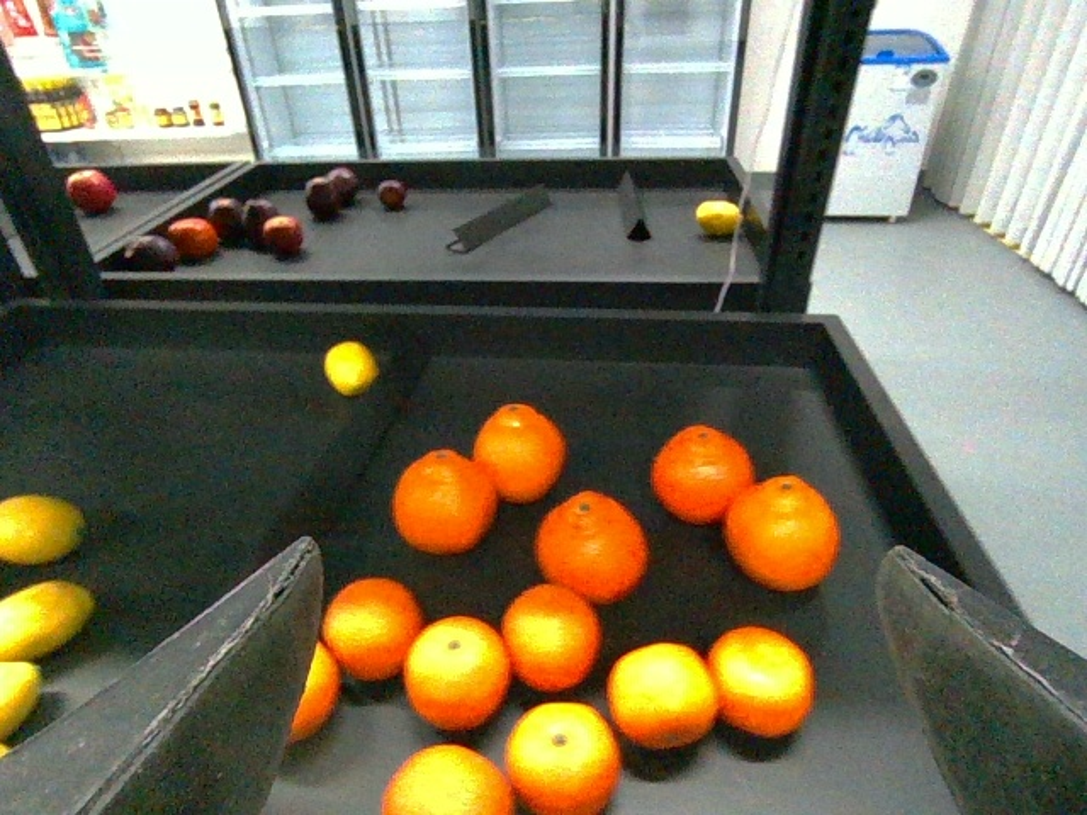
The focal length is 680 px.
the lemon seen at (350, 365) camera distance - 878 mm.
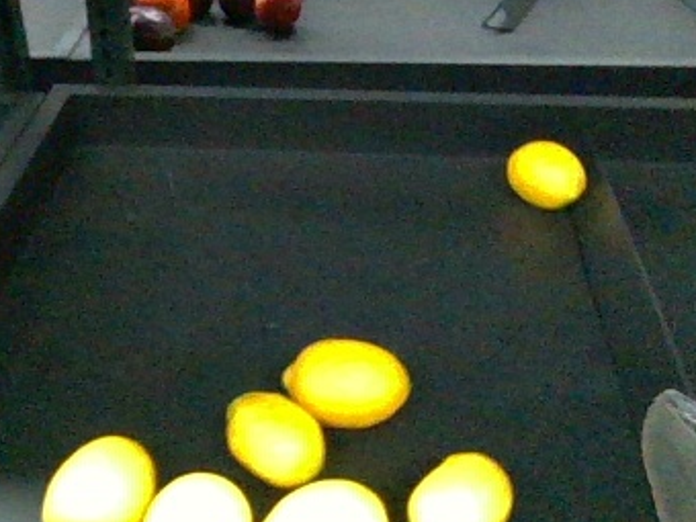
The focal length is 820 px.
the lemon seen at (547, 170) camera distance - 835 mm.
